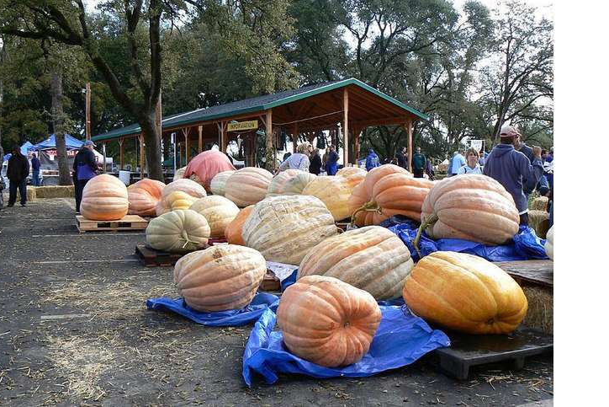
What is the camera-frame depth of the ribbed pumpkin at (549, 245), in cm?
384.0
